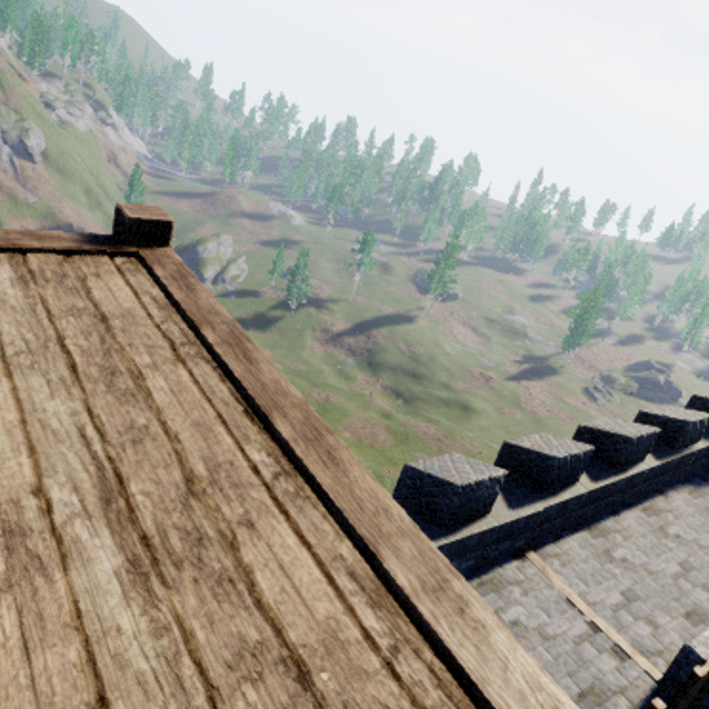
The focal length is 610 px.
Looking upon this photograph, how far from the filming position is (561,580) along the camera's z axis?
12318 millimetres

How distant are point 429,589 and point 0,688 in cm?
122

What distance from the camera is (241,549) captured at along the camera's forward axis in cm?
204

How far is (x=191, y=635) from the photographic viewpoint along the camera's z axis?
173 cm

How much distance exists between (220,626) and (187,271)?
2447 mm

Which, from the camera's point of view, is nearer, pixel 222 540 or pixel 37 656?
pixel 37 656

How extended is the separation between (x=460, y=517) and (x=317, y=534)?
9.43 meters

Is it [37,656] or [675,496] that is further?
[675,496]

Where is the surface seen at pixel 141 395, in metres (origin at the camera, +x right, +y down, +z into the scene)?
(-0.91, 0.17, 2.59)

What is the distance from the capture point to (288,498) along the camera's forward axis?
2.31 metres

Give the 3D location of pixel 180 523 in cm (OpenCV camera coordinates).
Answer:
(-58, 55, 205)

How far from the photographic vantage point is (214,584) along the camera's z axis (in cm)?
188

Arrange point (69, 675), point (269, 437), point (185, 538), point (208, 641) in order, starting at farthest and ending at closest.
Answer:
point (269, 437) > point (185, 538) > point (208, 641) > point (69, 675)

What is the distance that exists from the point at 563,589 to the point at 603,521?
3.03 m

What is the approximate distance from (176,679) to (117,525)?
1.80 ft

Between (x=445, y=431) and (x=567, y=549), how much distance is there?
2249 inches

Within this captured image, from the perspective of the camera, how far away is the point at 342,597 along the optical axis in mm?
2010

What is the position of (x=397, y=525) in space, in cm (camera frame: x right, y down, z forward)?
(15, 61, 228)

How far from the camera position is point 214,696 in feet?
5.30

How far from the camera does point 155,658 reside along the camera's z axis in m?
1.63

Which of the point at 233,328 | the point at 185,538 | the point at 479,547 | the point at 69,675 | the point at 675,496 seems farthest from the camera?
the point at 675,496

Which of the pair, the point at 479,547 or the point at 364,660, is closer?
the point at 364,660

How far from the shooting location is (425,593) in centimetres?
204
